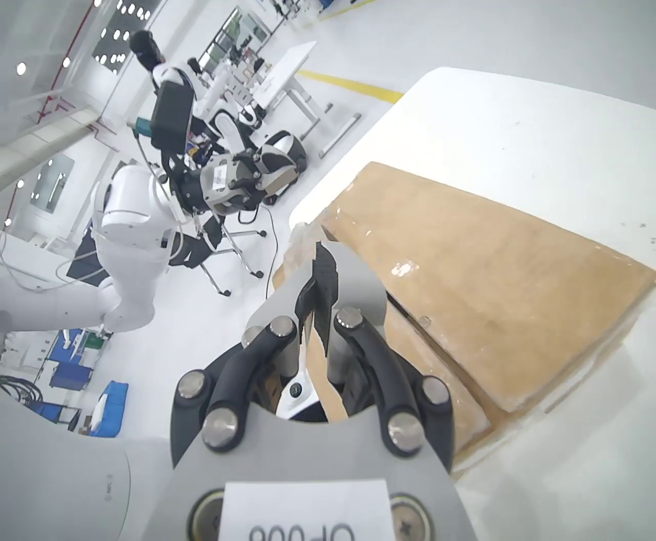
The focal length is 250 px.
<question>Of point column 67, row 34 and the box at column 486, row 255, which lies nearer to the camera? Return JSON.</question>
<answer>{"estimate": "box at column 486, row 255"}</answer>
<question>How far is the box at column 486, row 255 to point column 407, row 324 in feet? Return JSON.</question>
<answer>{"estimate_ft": 0.3}</answer>
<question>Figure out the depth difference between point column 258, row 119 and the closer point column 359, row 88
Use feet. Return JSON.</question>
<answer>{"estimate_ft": 5.2}</answer>
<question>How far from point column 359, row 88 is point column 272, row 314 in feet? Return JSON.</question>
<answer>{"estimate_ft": 9.1}</answer>
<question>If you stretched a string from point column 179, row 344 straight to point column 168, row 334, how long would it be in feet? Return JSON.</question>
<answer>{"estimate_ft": 1.5}</answer>
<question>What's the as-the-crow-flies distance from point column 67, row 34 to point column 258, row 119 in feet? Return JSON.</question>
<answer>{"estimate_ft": 13.9}</answer>
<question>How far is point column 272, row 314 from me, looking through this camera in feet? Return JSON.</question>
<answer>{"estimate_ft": 0.3}</answer>
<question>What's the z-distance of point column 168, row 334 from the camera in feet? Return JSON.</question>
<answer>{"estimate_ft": 9.2}</answer>
